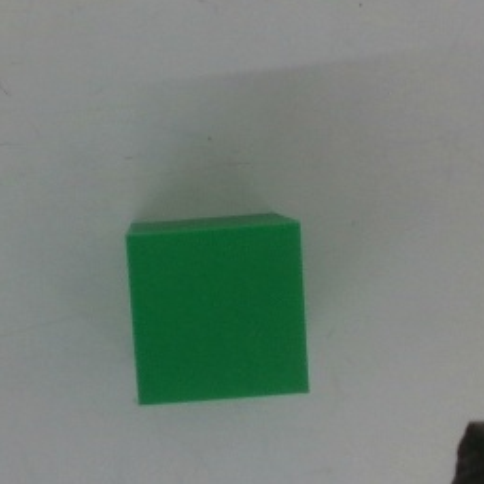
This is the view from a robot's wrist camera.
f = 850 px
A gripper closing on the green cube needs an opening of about 5 cm.
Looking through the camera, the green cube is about 24 cm away.
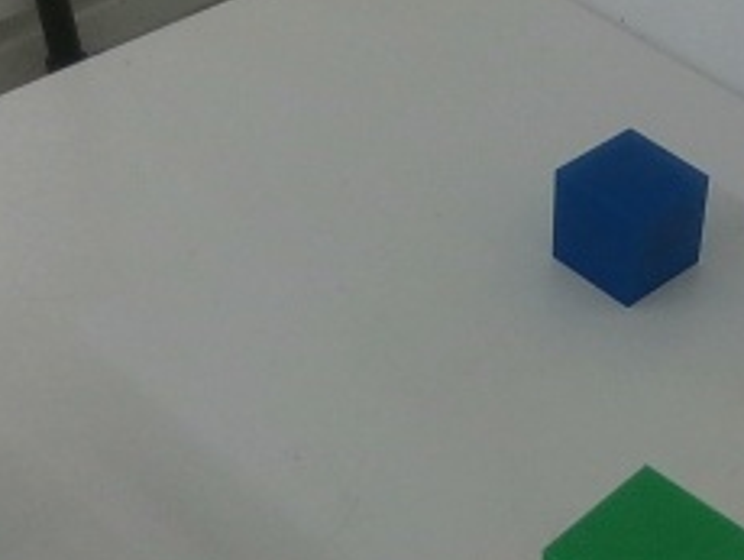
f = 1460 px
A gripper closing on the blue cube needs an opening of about 8 cm.
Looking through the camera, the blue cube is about 64 cm away.
